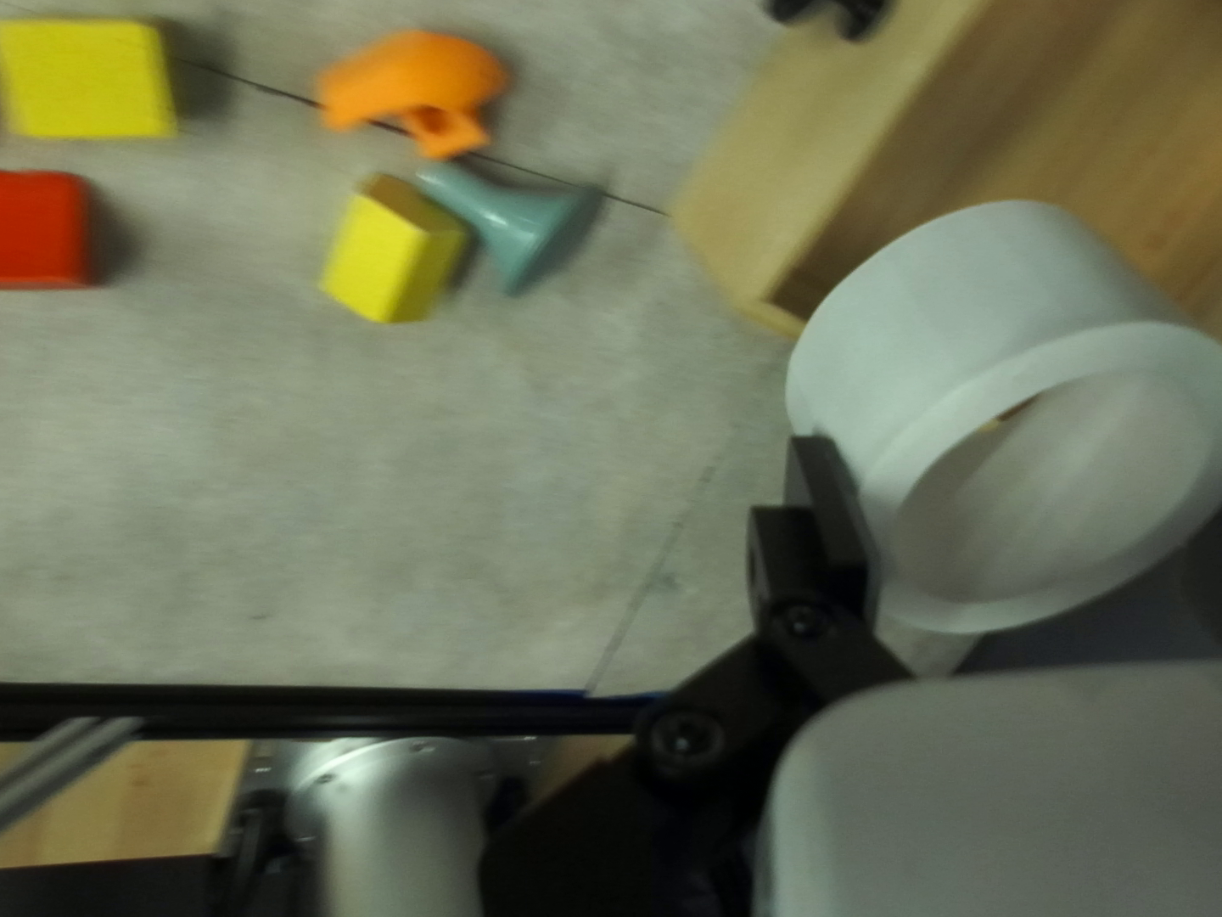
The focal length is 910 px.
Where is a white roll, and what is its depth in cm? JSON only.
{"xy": [993, 323], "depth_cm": 13.1}
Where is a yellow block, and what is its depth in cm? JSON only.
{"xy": [82, 81], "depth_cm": 26.1}
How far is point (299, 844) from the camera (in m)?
0.546
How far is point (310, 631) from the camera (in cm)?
46.9
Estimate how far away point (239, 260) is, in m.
0.341
